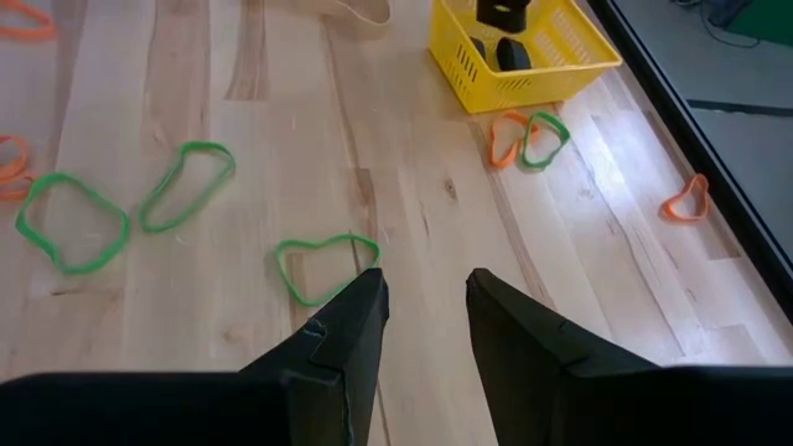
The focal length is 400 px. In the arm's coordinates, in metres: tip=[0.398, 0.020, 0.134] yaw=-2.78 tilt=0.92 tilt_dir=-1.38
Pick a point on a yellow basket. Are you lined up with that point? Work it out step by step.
Yellow basket: at (571, 53)
Where the gripper would land if it went straight down: (358, 379)
Error right in the image ≈ 0.193 m
Error up in the image ≈ 0.303 m
Image right, in the arm's axes = (cos(yaw), sin(yaw)) = (cos(-2.78), sin(-2.78)) = (-0.935, -0.354)
Image up, in the arm's axes = (-sin(yaw), cos(yaw)) = (0.354, -0.935)
Move = error right × image right + error up × image up = 0.193 × (-0.935, -0.354) + 0.303 × (0.354, -0.935) = (-0.073, -0.352) m
Target = tip + move = (0.398, 0.020) + (-0.073, -0.352) = (0.325, -0.332) m
Distance to move = √((-0.073)² + (-0.352)²) = 0.359 m
Lined up (within 0.02 m)? 0.359 ≥ 0.02, so no
